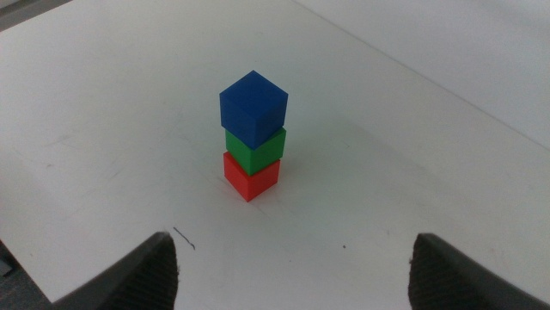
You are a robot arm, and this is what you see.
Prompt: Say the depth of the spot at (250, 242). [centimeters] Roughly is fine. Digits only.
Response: 46

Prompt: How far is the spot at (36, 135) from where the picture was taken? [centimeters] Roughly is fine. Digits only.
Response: 52

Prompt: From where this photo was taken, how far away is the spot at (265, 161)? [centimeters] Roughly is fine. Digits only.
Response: 45

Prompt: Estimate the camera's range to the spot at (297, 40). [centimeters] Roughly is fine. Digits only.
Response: 66

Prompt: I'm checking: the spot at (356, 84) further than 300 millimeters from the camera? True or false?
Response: true

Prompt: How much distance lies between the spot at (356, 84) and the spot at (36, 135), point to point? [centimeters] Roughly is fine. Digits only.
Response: 47

